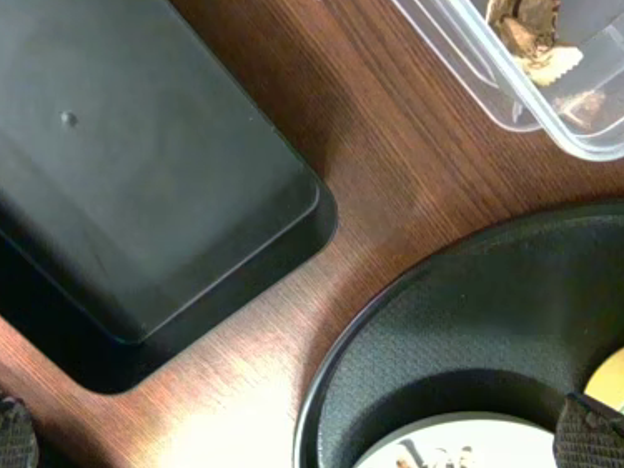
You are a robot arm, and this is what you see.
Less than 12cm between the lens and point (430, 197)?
No.

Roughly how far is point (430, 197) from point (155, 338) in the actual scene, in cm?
18.9cm.

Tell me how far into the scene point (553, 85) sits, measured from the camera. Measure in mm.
280mm.

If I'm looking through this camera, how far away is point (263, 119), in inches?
11.5in.

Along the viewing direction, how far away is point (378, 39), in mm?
277mm.

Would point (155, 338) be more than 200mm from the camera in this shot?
Yes.

